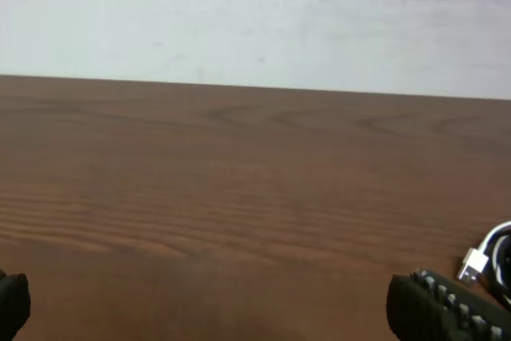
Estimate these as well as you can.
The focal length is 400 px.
lateral move to align with the small white plug at pixel (475, 261): 20.0 centimetres right.
